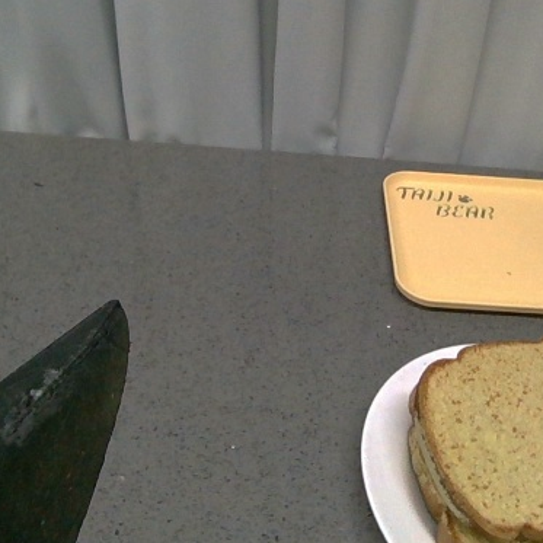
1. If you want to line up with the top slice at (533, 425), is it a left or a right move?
My answer: right.
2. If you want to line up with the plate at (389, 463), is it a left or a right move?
My answer: right.
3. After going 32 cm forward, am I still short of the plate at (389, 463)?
no
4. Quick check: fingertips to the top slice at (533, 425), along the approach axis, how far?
Approximately 0.150 m.
